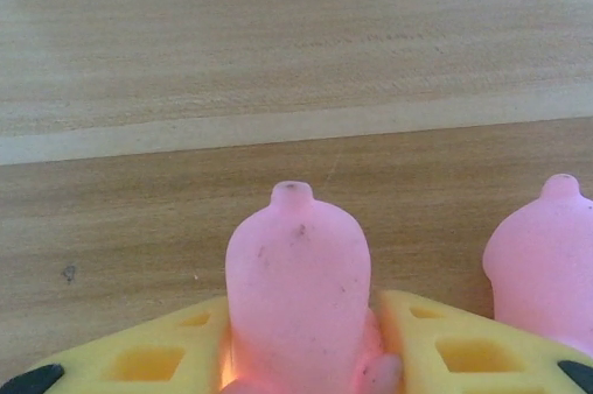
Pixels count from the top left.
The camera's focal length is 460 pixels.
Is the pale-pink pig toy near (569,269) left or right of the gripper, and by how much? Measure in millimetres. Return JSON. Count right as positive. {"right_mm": 47}
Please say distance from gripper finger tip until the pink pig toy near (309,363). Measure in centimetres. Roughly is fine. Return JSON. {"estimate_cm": 2}
